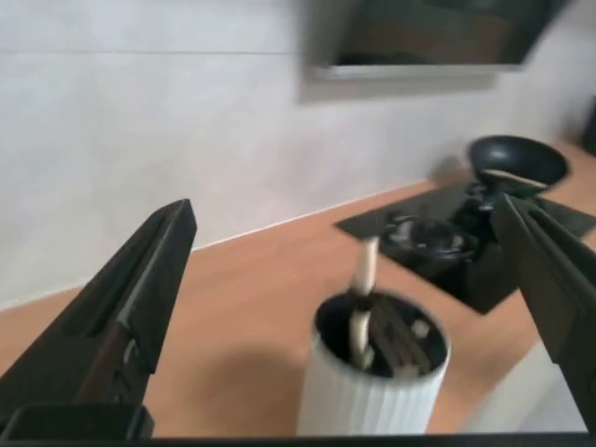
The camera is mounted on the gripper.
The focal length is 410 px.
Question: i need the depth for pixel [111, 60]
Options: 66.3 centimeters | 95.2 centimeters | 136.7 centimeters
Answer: 66.3 centimeters

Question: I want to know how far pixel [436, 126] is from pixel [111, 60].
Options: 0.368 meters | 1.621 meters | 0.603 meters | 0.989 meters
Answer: 0.989 meters

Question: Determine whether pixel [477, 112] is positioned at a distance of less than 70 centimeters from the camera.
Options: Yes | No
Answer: No

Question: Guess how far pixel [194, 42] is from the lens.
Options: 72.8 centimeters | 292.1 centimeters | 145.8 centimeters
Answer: 72.8 centimeters

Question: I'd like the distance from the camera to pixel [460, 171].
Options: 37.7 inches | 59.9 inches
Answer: 59.9 inches

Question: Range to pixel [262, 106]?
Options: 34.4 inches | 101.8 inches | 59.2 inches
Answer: 34.4 inches

